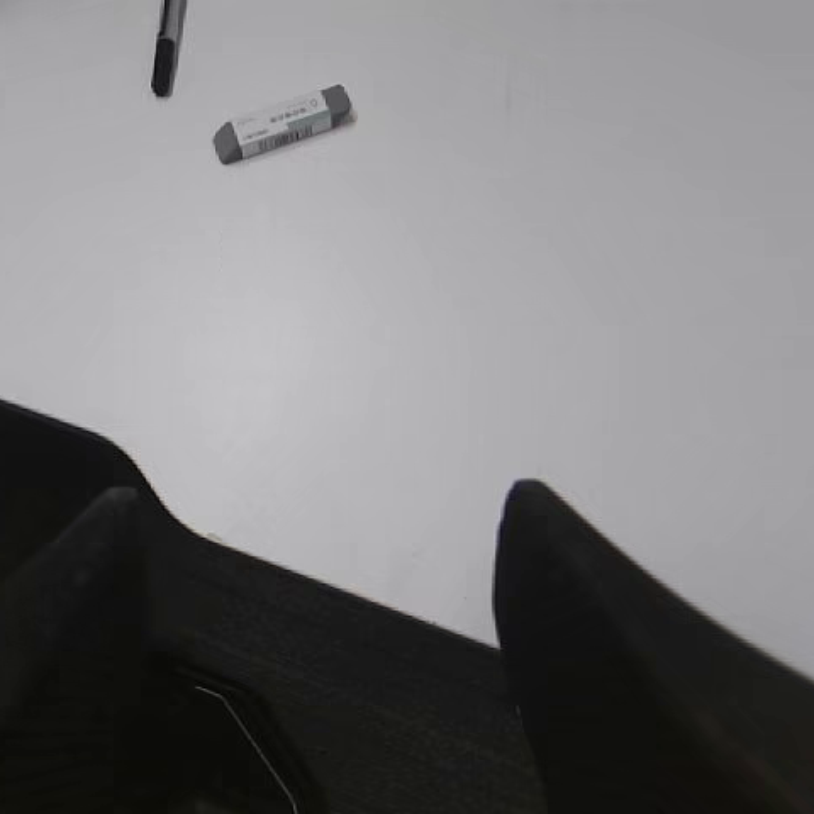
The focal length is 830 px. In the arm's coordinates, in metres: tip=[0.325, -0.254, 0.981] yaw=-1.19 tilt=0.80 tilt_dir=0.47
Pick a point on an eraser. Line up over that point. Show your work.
Eraser: pixel (282, 122)
Where the gripper would land: (386, 682)
Offset right in the image ≈ -0.032 m
Offset up in the image ≈ 0.223 m
Image right, in the arm's axes = (cos(yaw), sin(yaw)) = (cos(-1.19), sin(-1.19)) = (0.372, -0.928)
Image up, in the arm's axes = (-sin(yaw), cos(yaw)) = (0.928, 0.372)
Move = offset right × image right + offset up × image up = -0.032 × (0.372, -0.928) + 0.223 × (0.928, 0.372) = (0.195, 0.113) m
New position = tip + move = (0.325, -0.254) + (0.195, 0.113) = (0.520, -0.141) m
Length of the move = √(0.195² + 0.113²) = 0.225 m
Lined up already (within 0.02 m)? 0.225 ≥ 0.02, so no
